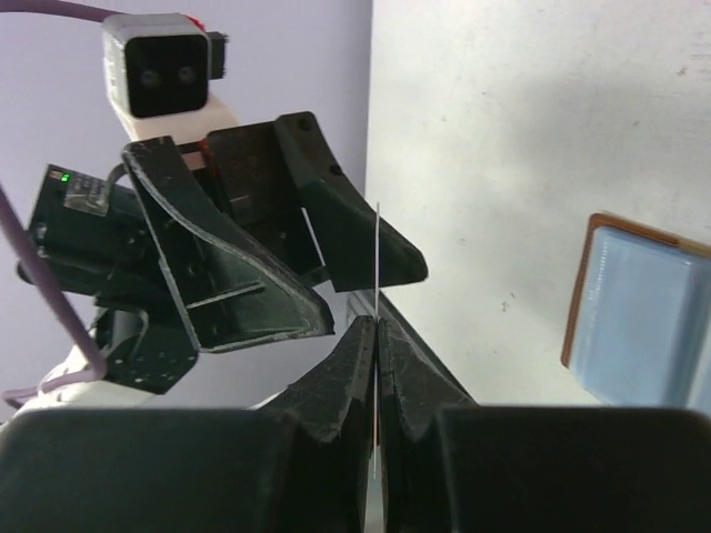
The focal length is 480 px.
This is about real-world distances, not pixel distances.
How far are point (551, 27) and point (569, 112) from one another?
6.1 centimetres

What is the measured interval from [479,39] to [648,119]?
191 millimetres

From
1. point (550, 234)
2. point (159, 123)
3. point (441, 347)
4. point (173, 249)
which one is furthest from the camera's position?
point (441, 347)

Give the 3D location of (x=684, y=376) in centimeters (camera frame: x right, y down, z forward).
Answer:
(16.1, 5.4, 22.4)

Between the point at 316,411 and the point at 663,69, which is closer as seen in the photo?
the point at 316,411

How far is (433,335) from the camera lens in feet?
1.715

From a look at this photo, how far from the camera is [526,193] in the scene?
13.72 inches

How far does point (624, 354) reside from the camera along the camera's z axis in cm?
25.6

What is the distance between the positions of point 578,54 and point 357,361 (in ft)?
0.905

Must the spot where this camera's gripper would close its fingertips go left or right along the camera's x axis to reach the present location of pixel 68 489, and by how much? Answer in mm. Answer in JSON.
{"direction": "left", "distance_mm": 24}

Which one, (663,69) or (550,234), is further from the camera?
(550,234)

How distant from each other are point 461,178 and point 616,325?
0.707 feet

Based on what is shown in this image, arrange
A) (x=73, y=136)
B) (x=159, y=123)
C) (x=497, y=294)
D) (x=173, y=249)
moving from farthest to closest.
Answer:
1. (x=73, y=136)
2. (x=497, y=294)
3. (x=159, y=123)
4. (x=173, y=249)

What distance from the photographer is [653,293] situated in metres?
0.234

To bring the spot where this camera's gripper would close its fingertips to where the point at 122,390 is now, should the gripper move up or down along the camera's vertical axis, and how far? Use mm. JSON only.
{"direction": "down", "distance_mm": 73}

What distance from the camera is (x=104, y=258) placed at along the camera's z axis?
29.3 centimetres

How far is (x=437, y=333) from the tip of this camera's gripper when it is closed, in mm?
378

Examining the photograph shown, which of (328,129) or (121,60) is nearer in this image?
(121,60)

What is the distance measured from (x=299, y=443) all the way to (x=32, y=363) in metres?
0.814

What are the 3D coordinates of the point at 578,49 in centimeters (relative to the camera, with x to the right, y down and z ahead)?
(13.8, -13.4, 28.7)

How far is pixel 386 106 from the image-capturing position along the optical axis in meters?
0.606

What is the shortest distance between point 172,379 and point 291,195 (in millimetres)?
183

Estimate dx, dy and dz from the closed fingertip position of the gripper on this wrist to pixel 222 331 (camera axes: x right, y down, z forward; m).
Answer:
(-0.068, 0.012, 0.080)

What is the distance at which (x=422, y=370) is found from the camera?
0.318 ft

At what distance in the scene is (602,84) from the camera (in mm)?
272

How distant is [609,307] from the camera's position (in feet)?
0.881

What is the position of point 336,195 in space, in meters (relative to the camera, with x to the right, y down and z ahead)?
(-0.009, -0.035, 0.244)
